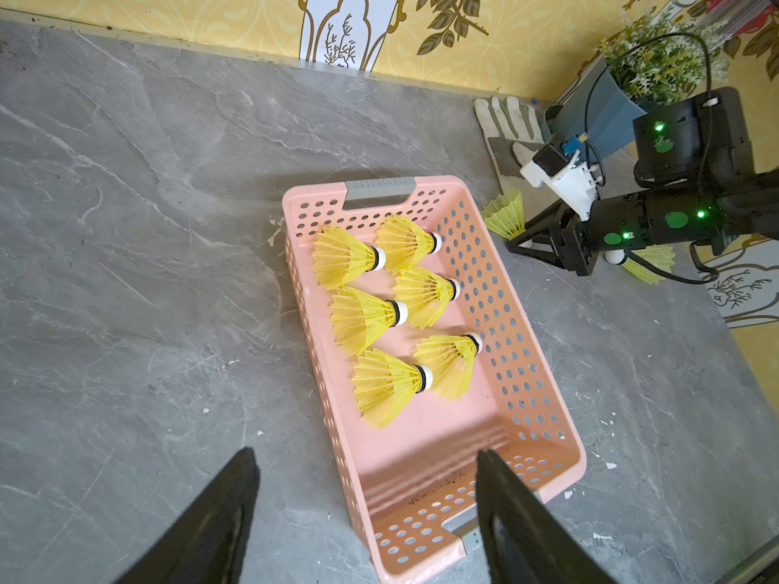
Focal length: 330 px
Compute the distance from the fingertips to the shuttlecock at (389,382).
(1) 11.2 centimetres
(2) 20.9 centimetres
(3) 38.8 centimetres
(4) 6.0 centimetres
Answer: (2) 20.9 centimetres
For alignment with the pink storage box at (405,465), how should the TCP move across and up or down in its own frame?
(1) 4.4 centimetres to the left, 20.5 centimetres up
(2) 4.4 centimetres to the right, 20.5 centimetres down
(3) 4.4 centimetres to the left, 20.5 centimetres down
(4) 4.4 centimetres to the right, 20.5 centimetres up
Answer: (2) 4.4 centimetres to the right, 20.5 centimetres down
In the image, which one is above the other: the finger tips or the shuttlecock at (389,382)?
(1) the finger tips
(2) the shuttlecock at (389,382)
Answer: (2) the shuttlecock at (389,382)
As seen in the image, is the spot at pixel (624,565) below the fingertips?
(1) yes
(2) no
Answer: (1) yes
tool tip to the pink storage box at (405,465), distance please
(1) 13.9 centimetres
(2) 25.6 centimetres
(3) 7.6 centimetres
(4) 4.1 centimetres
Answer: (2) 25.6 centimetres
